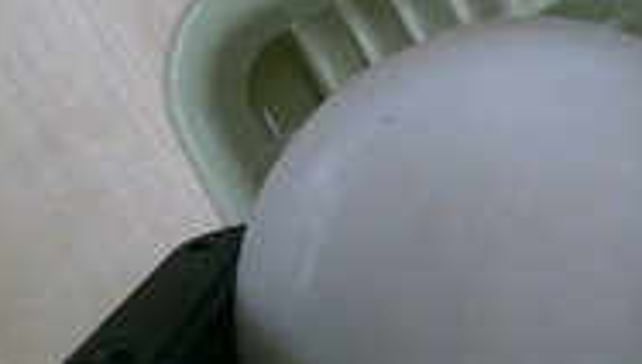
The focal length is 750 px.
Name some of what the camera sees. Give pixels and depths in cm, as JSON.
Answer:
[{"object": "pale green slatted tray", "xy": [228, 63], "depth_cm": 12.5}, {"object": "white ball", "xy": [530, 310], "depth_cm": 6.8}]

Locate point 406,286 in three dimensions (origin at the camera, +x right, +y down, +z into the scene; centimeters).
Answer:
(0.8, 1.0, 7.1)

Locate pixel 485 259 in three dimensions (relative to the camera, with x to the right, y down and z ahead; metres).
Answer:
(0.016, 0.007, 0.069)

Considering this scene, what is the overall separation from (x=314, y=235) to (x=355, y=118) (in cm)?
1.2

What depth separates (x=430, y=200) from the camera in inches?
2.76

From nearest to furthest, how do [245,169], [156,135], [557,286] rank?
[557,286], [245,169], [156,135]

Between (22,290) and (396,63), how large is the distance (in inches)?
4.77

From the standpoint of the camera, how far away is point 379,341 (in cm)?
7.2

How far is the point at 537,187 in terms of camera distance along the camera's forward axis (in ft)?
0.222

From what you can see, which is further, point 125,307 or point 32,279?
point 32,279

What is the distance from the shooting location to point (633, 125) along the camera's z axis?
6.8 centimetres

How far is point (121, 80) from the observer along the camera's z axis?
160 millimetres

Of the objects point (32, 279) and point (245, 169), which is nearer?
point (245, 169)

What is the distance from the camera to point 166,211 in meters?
0.161

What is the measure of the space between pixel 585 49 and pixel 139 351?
5.1 centimetres

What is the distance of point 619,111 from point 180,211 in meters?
0.109

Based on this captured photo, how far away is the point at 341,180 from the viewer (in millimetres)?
73

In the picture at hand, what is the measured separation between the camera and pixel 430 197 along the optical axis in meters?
0.070
